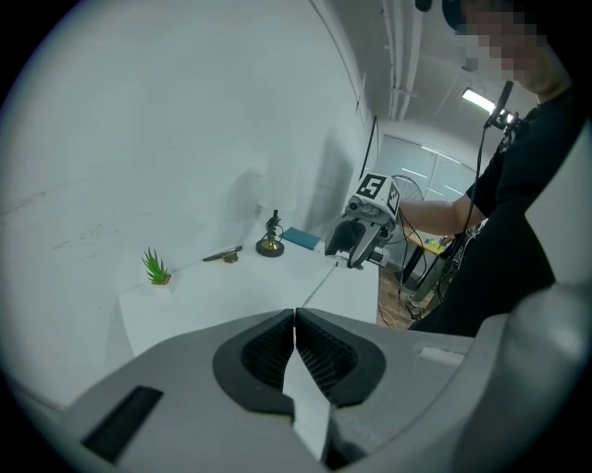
Query: Camera distance of pixel (x=329, y=212)? Tell me briefly.
Result: Around 1652 millimetres.
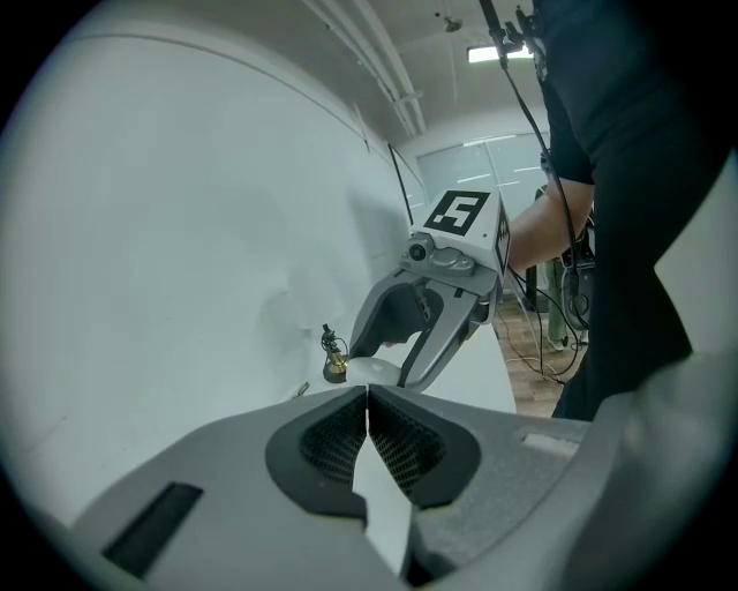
Query: Camera distance of pixel (x=422, y=227)? Tell me briefly.
Result: Around 165 millimetres.
